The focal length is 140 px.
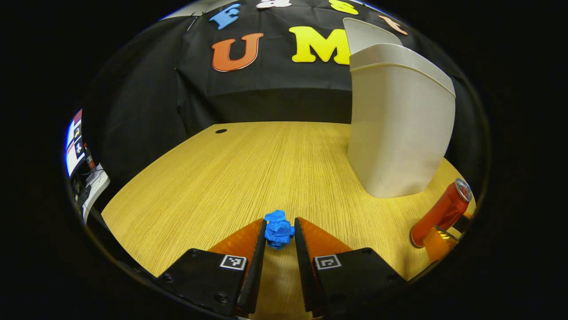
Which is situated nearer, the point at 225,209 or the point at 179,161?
the point at 225,209

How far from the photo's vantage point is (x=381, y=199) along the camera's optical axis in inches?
7.67

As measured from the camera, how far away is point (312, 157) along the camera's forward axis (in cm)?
33.3

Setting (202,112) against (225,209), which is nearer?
(225,209)

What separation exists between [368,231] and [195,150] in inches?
20.03

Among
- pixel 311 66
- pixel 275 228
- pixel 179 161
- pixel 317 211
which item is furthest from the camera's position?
pixel 311 66

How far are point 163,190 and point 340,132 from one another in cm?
58.4

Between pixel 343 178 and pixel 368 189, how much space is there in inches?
2.31

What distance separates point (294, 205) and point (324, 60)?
0.675 m

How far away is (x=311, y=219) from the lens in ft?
0.590

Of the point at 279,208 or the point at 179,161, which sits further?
the point at 179,161

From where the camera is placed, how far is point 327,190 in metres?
0.230

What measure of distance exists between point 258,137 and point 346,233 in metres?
0.404

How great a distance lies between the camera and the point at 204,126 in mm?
714

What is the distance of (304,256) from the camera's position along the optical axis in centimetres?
7.7

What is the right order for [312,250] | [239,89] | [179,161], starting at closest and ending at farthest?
[312,250] → [179,161] → [239,89]

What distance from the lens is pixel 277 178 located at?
0.865ft

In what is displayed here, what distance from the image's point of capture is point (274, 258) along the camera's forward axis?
0.132 meters

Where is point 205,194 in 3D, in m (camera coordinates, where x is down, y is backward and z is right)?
(0.062, -0.228, -0.142)

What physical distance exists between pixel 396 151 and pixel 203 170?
1.240ft

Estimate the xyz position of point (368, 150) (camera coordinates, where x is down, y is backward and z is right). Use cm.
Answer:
(-2.5, -20.1, 14.0)

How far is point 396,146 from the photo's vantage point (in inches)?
5.73

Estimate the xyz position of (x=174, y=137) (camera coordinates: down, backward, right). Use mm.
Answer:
(-179, -656, -647)
